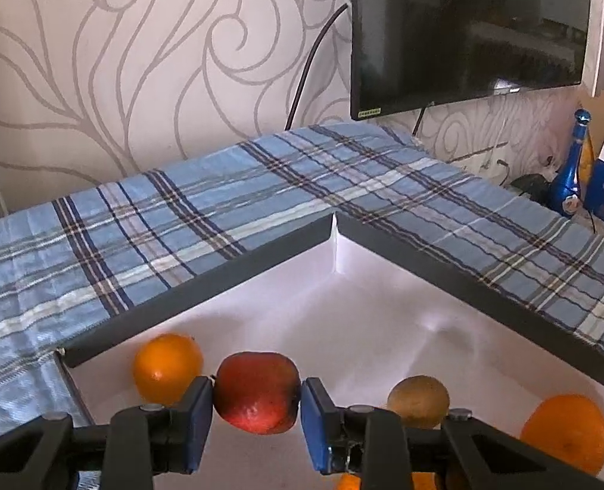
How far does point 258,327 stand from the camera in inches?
9.18

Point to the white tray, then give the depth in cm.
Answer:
[378, 322], 24.0 cm

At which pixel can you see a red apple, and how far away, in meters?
(256, 399), 0.138 meters

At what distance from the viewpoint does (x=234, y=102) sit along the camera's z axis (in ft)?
1.882

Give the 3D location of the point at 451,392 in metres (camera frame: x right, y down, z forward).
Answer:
(0.074, 0.070, 0.200)

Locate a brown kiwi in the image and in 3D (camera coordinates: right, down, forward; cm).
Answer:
(419, 402), at (5.0, 6.4, 17.2)

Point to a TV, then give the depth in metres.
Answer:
(467, 6), 0.640 metres

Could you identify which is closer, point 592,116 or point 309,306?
point 309,306

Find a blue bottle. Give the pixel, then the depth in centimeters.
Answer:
(569, 173), 107.8 centimeters

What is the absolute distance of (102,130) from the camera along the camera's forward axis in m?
0.481

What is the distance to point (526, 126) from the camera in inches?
44.28

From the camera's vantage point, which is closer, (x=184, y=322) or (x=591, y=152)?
(x=184, y=322)

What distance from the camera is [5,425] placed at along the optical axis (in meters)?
0.177

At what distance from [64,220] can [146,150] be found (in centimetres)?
22.7

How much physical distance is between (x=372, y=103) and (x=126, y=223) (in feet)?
1.331

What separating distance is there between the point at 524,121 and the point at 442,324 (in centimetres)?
110.6

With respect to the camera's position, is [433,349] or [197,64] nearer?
[433,349]

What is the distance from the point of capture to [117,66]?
0.455 m

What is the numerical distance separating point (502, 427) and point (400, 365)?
0.062 meters

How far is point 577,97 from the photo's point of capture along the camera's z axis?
4.272 feet

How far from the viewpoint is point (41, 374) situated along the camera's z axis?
209 millimetres

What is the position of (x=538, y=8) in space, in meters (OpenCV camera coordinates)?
(0.530, -0.529, 0.780)
